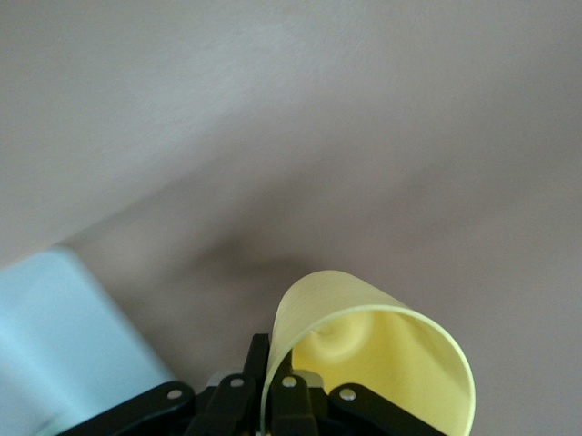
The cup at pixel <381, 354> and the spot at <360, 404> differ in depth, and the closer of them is the spot at <360, 404>.
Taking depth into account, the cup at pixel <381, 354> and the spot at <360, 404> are 9.6 centimeters apart.
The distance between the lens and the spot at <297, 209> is 25.4 centimeters.
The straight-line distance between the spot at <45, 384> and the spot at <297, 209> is 22.3 centimeters.
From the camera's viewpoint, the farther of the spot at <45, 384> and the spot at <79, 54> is the spot at <45, 384>.
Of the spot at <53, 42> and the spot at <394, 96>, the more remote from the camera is the spot at <394, 96>.
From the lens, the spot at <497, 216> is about 28.5 centimeters away.
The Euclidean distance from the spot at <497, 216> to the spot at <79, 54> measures 31.8 centimeters.
